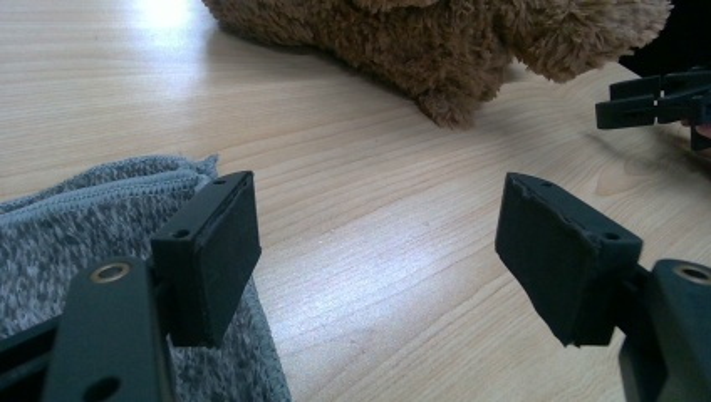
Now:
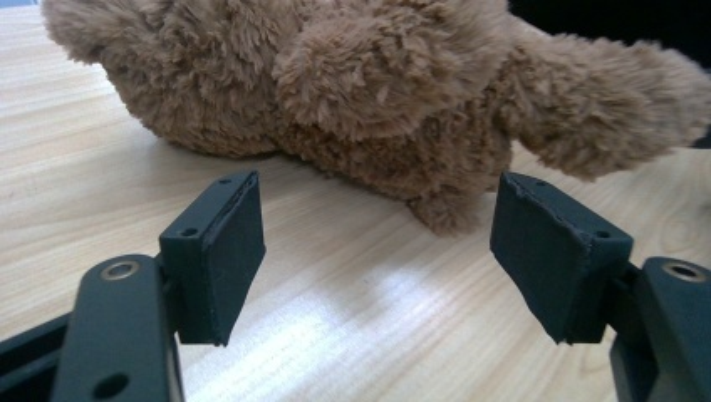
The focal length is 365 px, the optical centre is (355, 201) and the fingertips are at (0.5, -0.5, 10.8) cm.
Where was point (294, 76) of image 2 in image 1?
out of view
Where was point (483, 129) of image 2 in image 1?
[485, 23]
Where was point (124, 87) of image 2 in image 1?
out of view
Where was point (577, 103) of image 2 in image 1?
[560, 4]
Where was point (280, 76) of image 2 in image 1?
out of view
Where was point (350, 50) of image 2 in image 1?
out of view
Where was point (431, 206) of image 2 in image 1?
[436, 101]
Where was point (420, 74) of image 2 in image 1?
out of view
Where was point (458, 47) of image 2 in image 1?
out of view
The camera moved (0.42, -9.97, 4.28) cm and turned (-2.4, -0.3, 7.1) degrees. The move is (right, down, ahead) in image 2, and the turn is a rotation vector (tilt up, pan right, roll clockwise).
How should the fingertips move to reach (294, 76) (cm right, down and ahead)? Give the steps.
Match in image 1: out of view, so can't triangulate
Depth by eye ≈ 16.7 cm
Right of the camera = (x - centre x) * depth / focal length = (294 - 355) * 16.7 / 365 = -2.8 cm
Down from the camera = (y - centre y) * depth / focal length = (76 - 201) * 16.7 / 365 = -5.7 cm
Offset = (right, down, depth) - fingertips = (-2.8, -5.7, 16.7) - (0.5, -0.5, 10.8) = (-3.3, -5.2, 5.9) cm
Would closing now pinch that exact spot? no
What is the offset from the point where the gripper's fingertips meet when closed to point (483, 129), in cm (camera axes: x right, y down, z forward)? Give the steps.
Match in image 1: (485, 23)
Lens distortion: small
With the camera's turn undone = (485, 23) rotated by (2.4, 0.3, -7.1) degrees = (466, -12)
Parallax in y = -12 - 129 = -141 px
Pixels from centre = -12 - 201 = -213 px
Depth = (focal length * move down - pixels from centre * move ahead) / parallax = (365 * (-9.97) - (-213) * 4.28) / (-141) = (-3639.05 - (-911.64)) / (-141) = -2727.41 / (-141) = 19.3 cm
Right of the camera = (x - centre x) * depth / focal length = (483 - 355) * 19.3 / 365 = 6.8 cm
Down from the camera = (y - centre y) * depth / focal length = (129 - 201) * 19.3 / 365 = -3.8 cm
Offset = (right, down, depth) - fingertips = (6.8, -3.8, 19.3) - (0.5, -0.5, 10.8) = (6.3, -3.3, 8.5) cm
Would closing now pinch that exact spot? no
